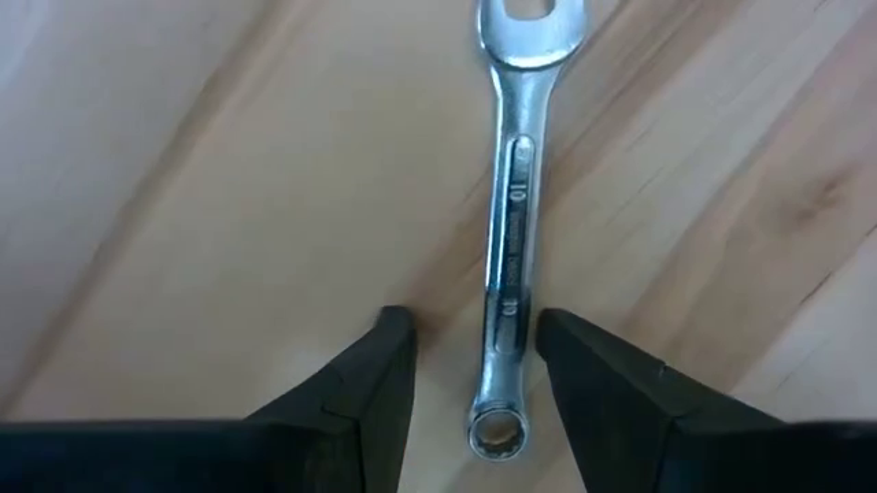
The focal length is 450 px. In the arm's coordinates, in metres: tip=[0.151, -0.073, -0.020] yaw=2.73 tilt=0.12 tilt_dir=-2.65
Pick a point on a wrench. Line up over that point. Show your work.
Wrench: pixel (506, 234)
Going straight down, the gripper lands at: (483, 328)
Gap right in the image ≈ 0.003 m
Gap up in the image ≈ 0.026 m
Image right, in the arm's axes = (cos(yaw), sin(yaw)) = (cos(2.73), sin(2.73)) = (-0.916, 0.400)
Image up, in the arm's axes = (-sin(yaw), cos(yaw)) = (-0.400, -0.916)
Move = gap right × image right + gap up × image up = 0.003 × (-0.916, 0.400) + 0.026 × (-0.400, -0.916) = (-0.013, -0.023) m
Goal = tip + move = (0.151, -0.073) + (-0.013, -0.023) = (0.138, -0.096) m
Length of the move = √((-0.013)² + (-0.023)²) = 0.026 m
Lined up to begin with (within 0.02 m)? 0.026 ≥ 0.02, so no
